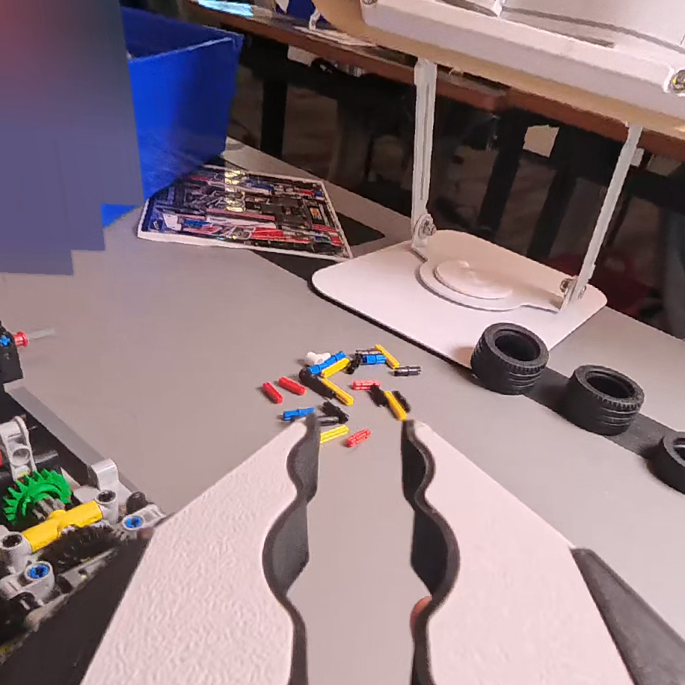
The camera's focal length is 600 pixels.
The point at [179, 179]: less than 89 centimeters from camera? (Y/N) Y
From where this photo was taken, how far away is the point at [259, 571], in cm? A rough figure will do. It's 8 centimeters away.
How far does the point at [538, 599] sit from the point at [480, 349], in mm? ~294 millimeters
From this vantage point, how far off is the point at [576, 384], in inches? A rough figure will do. Roughly 14 inches.
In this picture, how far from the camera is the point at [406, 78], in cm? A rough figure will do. 181 centimeters, roughly.
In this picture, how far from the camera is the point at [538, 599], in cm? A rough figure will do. That's 8 centimeters.
